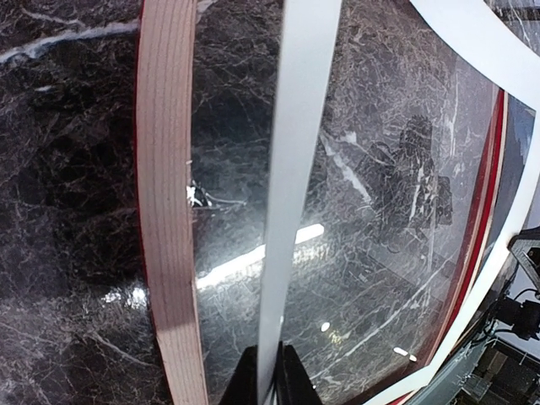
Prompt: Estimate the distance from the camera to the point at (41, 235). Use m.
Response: 0.084

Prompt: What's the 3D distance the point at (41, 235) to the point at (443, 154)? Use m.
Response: 0.254

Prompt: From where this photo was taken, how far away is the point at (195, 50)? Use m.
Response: 0.095

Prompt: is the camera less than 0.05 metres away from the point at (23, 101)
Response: no

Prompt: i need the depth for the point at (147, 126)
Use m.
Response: 0.094

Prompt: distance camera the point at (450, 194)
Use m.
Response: 0.218

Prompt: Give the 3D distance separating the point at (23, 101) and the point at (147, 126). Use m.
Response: 0.047

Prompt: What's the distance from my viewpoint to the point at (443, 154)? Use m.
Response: 0.195

